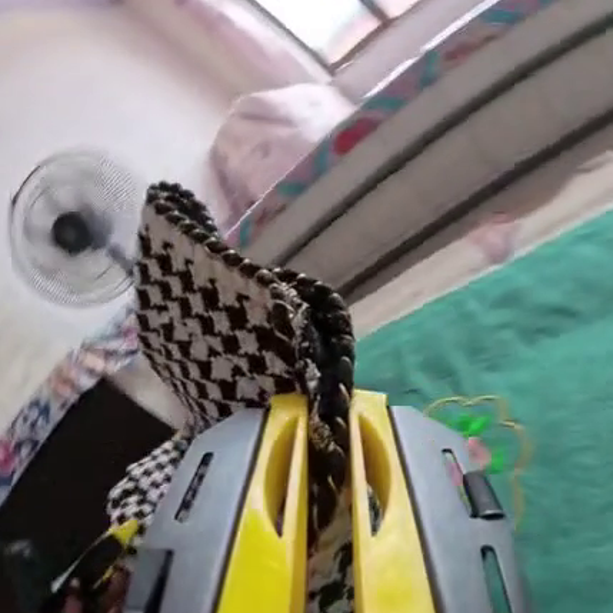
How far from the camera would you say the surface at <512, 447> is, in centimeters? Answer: 39.2
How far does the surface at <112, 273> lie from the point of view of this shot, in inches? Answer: 57.6
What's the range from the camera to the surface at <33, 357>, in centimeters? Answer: 151.3
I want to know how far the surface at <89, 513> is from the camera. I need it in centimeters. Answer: 123.0
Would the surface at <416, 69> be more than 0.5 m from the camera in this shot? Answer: Yes.
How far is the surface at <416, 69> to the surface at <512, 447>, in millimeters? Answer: 1241
